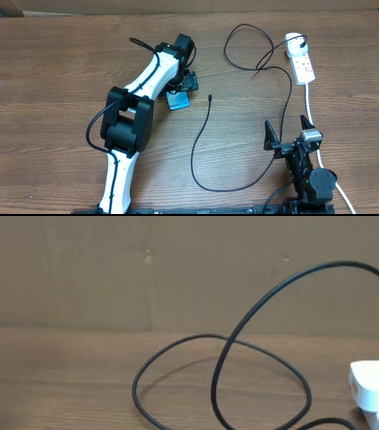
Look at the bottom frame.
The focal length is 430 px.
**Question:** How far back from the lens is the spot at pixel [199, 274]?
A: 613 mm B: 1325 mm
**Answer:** A

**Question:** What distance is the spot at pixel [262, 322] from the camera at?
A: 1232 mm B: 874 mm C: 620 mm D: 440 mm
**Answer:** C

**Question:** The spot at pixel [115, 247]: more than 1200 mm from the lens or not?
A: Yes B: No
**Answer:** B

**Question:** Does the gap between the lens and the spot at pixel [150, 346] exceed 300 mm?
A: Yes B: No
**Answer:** A

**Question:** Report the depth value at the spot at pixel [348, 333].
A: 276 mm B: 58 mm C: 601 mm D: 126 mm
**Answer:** C

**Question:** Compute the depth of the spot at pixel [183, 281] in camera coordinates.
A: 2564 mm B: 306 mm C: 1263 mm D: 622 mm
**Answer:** D

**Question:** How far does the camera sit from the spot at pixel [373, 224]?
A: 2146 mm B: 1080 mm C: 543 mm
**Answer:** C

